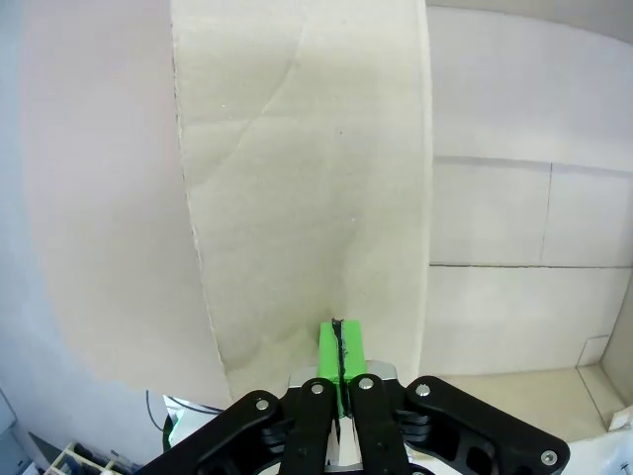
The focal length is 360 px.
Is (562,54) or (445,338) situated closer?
(562,54)

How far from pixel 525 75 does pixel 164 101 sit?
0.319 m

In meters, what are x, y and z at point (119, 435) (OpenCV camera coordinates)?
(-1.302, 1.302, 1.898)

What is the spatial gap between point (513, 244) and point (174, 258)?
0.327 meters

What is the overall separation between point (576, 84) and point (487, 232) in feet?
0.518

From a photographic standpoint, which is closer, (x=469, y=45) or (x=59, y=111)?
(x=469, y=45)

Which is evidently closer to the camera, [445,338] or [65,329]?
[445,338]

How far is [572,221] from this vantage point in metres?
0.265

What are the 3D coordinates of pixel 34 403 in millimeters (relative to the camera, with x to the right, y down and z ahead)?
(-2363, 1368, 2126)

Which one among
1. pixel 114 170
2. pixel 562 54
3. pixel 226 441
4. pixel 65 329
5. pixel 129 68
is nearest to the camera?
pixel 226 441

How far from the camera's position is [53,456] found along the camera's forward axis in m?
2.200

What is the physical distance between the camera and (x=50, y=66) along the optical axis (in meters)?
0.304

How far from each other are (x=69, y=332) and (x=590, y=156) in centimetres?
66.8

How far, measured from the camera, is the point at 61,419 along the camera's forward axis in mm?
2061

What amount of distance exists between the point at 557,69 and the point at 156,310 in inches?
18.43

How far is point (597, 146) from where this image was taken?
0.781 ft

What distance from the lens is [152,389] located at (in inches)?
16.83

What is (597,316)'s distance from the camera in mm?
286

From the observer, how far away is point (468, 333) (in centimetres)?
31.8

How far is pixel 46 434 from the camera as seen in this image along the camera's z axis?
229.8 cm

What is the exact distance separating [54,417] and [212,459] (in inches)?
125.30

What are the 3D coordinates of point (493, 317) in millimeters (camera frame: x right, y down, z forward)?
(172, 72, 308)

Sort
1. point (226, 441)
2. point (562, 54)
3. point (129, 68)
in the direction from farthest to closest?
1. point (129, 68)
2. point (562, 54)
3. point (226, 441)
